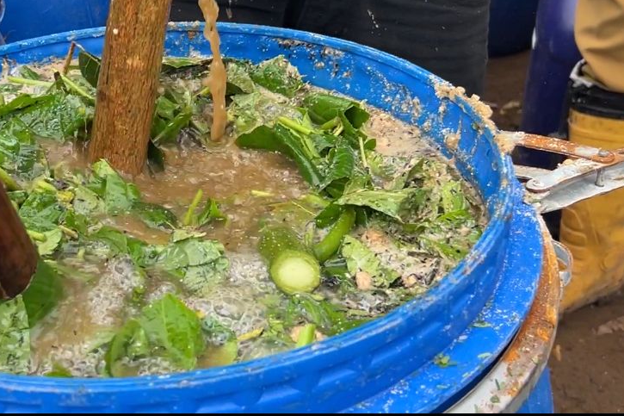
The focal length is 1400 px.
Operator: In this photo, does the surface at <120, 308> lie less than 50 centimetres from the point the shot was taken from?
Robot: No
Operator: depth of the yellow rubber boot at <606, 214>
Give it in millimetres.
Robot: 1967 millimetres
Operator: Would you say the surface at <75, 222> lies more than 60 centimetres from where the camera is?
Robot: Yes
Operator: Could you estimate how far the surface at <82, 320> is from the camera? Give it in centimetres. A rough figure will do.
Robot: 117 centimetres
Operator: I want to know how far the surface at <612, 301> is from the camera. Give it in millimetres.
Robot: 2121 millimetres
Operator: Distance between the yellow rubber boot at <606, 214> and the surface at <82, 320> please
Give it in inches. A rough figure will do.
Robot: 42 inches
